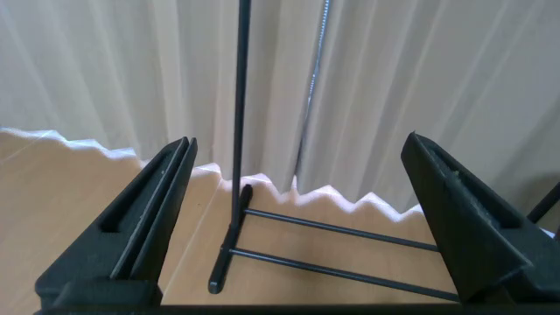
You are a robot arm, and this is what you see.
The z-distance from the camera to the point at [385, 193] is 1031 millimetres.
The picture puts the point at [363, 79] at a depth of 809 millimetres.
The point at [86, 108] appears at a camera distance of 1066 millimetres.
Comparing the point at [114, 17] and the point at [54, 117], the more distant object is the point at [54, 117].
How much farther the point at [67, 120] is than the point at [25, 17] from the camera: 242 millimetres.
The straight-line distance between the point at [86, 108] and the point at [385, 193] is 1144 millimetres.
